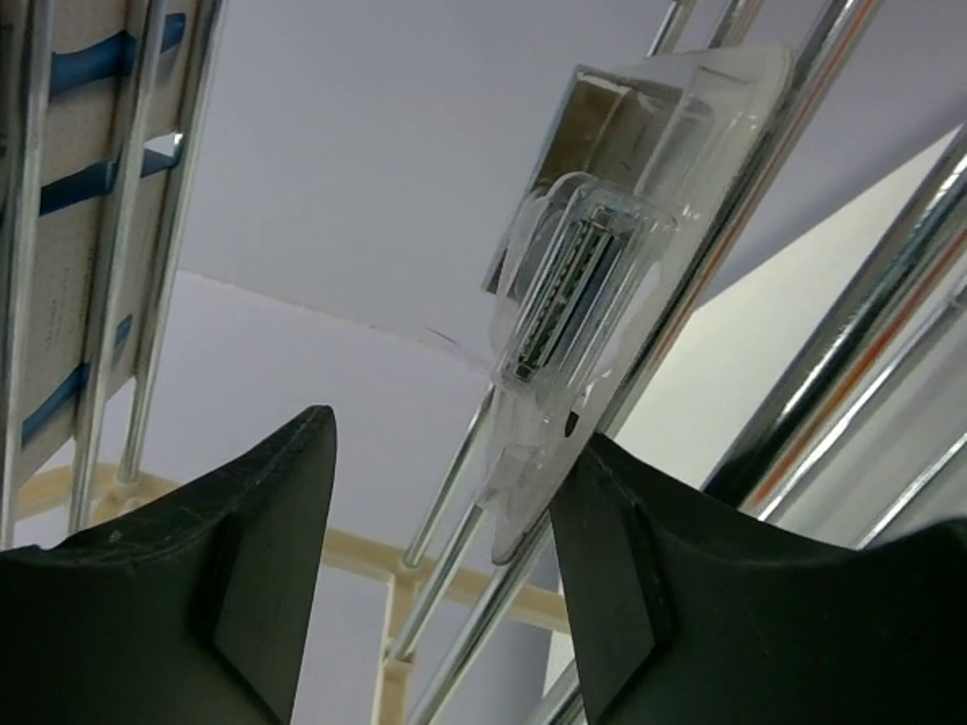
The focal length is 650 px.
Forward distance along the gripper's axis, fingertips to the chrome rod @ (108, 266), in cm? 8.1cm
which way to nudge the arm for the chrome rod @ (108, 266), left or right left
